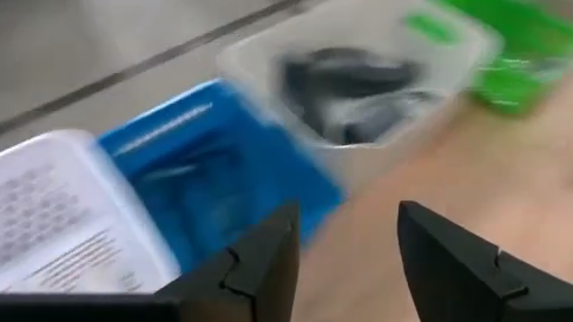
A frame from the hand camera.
Determine the lateral and vertical displacement of the end effector required to align it with the white basket at (356,21) in the gripper frame. Tell me briefly. 0.029 metres to the right and 0.052 metres up.
How far do I need to slide sideways to line up with the blue basket at (212,164)? Tell me briefly. 0.097 metres to the left or so.
Robot self-check: advance 0.53 metres in gripper direction; still short of the white basket at (356,21)? nope
